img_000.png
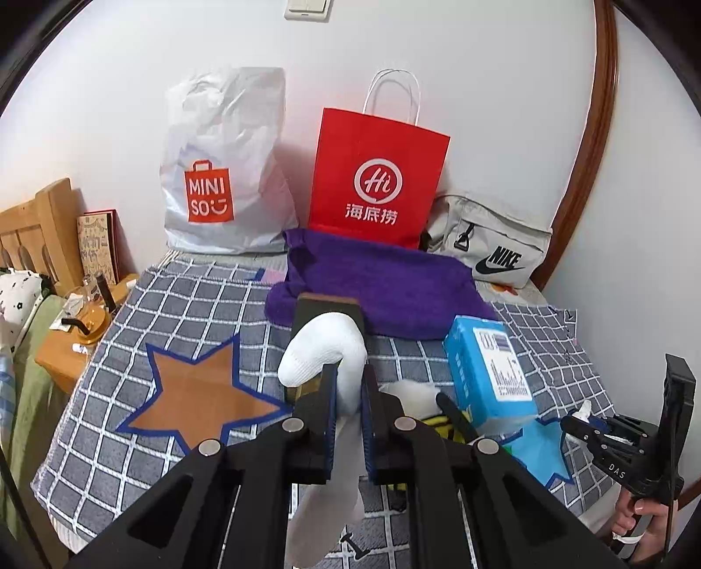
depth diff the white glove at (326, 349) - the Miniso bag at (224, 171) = -20.0 centimetres
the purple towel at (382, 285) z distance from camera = 46.7 centimetres
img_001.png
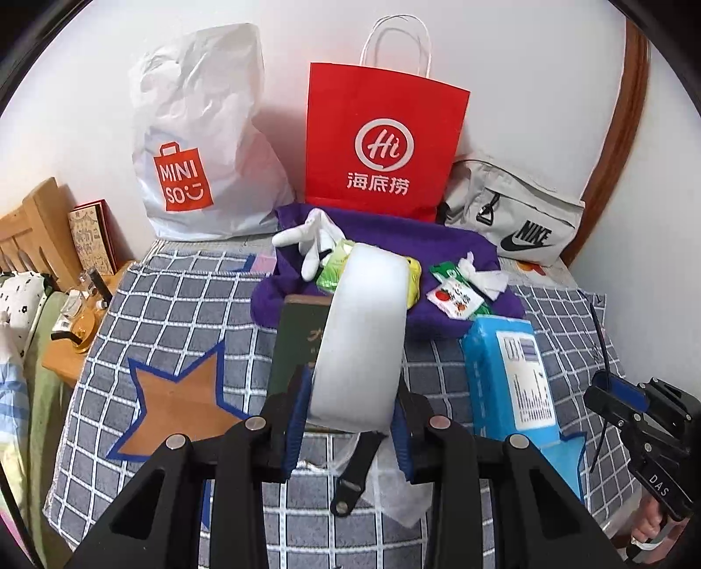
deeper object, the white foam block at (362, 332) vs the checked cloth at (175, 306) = The checked cloth
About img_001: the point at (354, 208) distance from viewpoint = 42.6 centimetres
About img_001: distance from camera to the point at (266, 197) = 36.2 centimetres
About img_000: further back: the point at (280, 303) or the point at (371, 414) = The point at (280, 303)
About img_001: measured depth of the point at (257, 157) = 30.7 centimetres
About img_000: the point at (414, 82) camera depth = 40.8 centimetres
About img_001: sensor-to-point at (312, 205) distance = 41.9 centimetres
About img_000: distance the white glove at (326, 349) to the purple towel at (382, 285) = 35.2 centimetres
